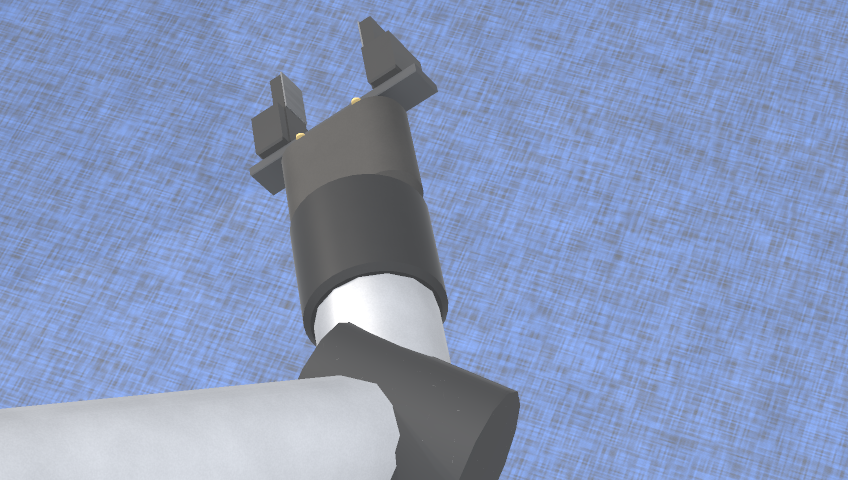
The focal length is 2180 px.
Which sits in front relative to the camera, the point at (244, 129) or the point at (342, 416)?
the point at (342, 416)
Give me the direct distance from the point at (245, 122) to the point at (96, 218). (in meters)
0.2 m
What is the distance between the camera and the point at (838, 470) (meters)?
2.3 m
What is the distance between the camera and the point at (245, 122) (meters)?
2.6 m
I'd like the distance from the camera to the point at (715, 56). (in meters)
2.7 m
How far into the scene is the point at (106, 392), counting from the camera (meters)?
2.4 m
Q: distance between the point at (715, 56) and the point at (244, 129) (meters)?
0.6 m
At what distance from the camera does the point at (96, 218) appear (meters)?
2.5 m
